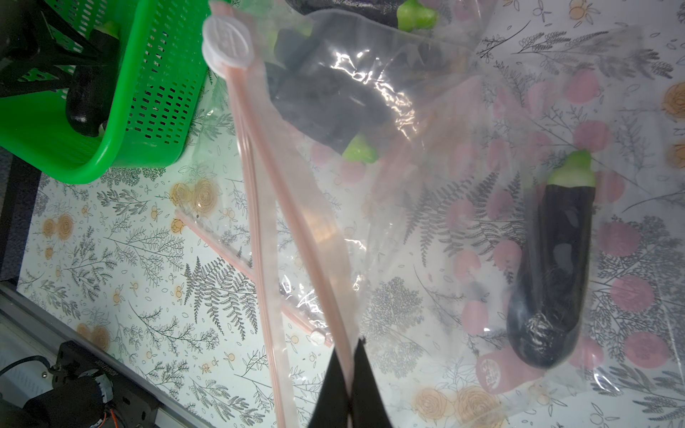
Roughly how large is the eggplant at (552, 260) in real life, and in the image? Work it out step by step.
Actual span: about 16.9 cm
Edges: (537, 367), (568, 155)
Span in pixels = sqrt((568 - 537)^2 + (367 - 155)^2) = 214 px
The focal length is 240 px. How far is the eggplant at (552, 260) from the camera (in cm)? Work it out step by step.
Distance = focal length * actual span / span in pixels = 240 * 16.9 / 214 = 19.0 cm
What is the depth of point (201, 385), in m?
0.297
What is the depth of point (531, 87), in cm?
21.4
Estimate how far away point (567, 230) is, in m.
0.195
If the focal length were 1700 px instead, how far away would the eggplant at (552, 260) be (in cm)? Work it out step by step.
Distance = focal length * actual span / span in pixels = 1700 * 16.9 / 214 = 134.3 cm
